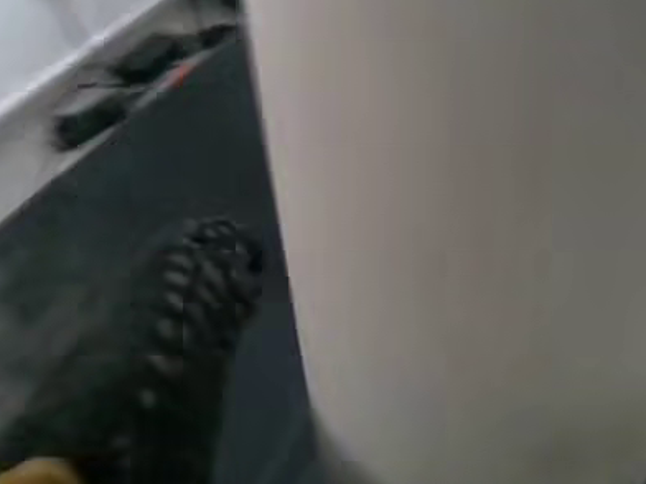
Say the depth of the spot at (155, 328). In centimeters, please.
7.4 cm
Using depth, how far is the spot at (445, 397) from the spot at (389, 468), in centimeters?
1.2 cm
Guess how far the spot at (389, 468) is from the lens. In centimeters, please.
6.4 cm
